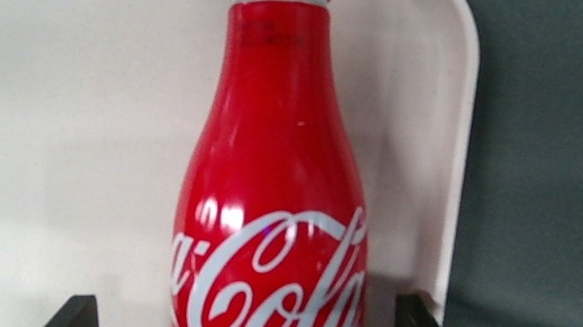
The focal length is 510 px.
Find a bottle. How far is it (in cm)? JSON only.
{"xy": [269, 251], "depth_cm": 12.1}
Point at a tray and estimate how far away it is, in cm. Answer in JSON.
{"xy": [33, 66], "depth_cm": 19.0}
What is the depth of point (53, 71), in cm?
18.8
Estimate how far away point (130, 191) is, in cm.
18.0
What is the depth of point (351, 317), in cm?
12.9
